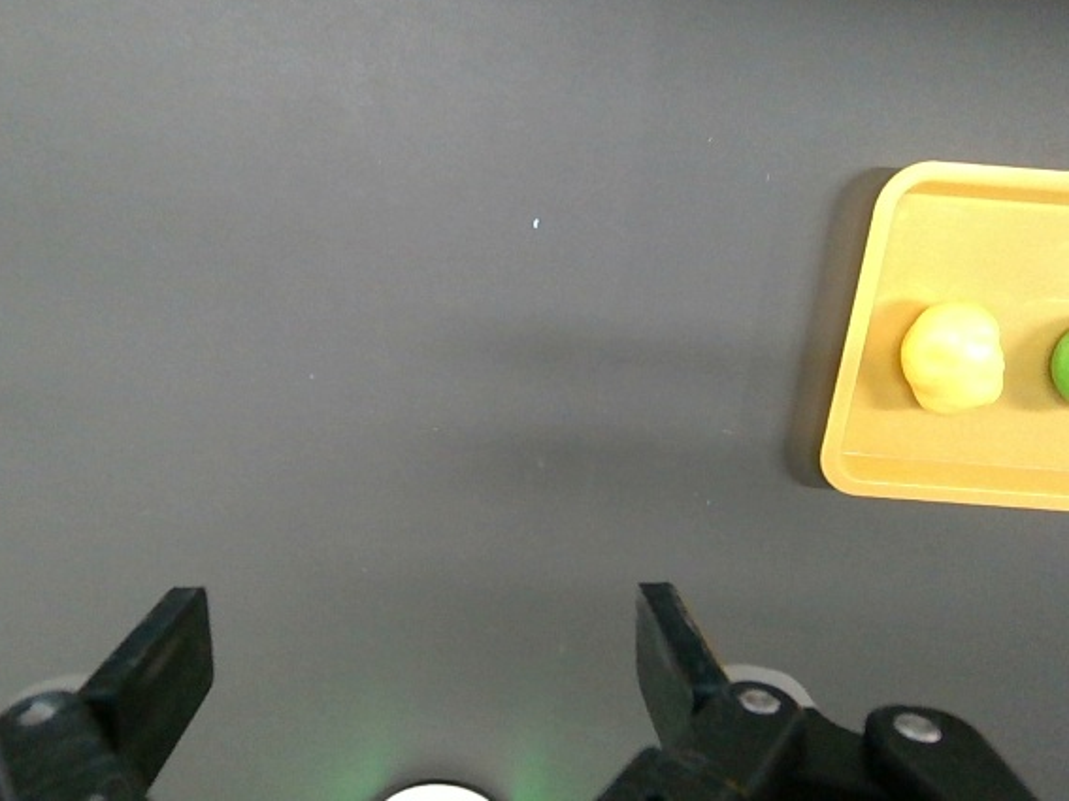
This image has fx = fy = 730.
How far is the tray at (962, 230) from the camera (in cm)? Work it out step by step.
Actual size ≈ 26.7 cm
Edges: (943, 499), (967, 165)
Size in pixels = √((967 - 943)² + (499 - 165)²) = 335 px
Distance = focal length · actual size / size in pixels = 730 · 26.7 / 335 = 58.2 cm
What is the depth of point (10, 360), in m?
0.60
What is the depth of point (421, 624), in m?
0.67
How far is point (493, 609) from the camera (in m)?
0.66
